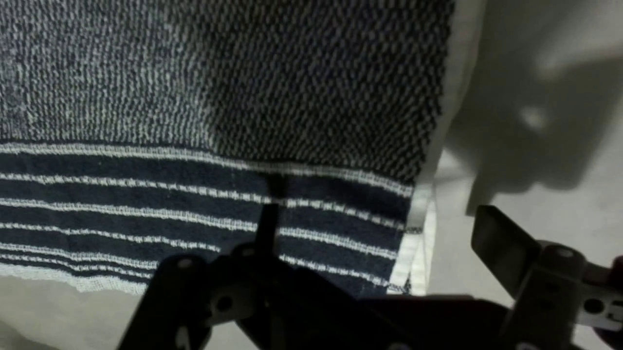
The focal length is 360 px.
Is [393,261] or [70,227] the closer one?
[393,261]

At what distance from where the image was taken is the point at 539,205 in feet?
0.546

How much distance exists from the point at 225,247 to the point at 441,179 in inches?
4.68

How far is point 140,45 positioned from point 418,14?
10.7 centimetres

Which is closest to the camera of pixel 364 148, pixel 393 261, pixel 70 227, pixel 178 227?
pixel 364 148

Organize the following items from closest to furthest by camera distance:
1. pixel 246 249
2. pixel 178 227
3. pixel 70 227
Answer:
pixel 246 249, pixel 178 227, pixel 70 227

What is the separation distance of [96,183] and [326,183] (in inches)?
5.03

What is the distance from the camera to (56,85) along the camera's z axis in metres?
0.163

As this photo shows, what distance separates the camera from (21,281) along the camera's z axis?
302mm

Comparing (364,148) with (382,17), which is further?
(364,148)

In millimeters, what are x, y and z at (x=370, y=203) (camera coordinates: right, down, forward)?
(26, 11, 156)

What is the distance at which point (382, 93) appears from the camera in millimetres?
129

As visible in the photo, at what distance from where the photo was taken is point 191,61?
0.464 feet

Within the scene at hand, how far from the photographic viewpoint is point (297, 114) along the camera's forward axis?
0.467 feet

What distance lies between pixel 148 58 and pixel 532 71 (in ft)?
0.494

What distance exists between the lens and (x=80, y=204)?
207 mm

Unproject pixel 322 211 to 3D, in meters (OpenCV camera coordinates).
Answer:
(0.005, 0.016, 0.165)

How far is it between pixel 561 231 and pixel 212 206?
0.562ft

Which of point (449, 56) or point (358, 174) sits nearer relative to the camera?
point (449, 56)

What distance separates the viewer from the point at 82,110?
0.167 metres

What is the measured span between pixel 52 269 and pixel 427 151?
0.262 m

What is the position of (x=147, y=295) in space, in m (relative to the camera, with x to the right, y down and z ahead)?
(-0.043, 0.031, 0.094)

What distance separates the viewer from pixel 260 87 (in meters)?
0.140
